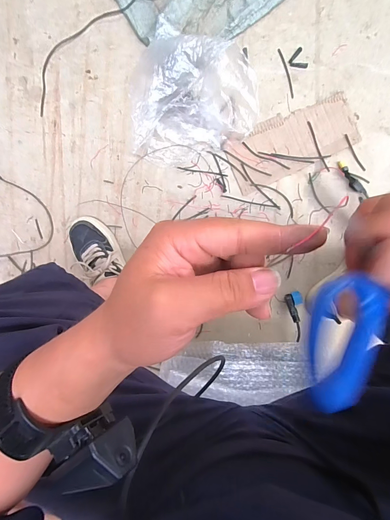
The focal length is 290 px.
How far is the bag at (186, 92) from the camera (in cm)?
62.9
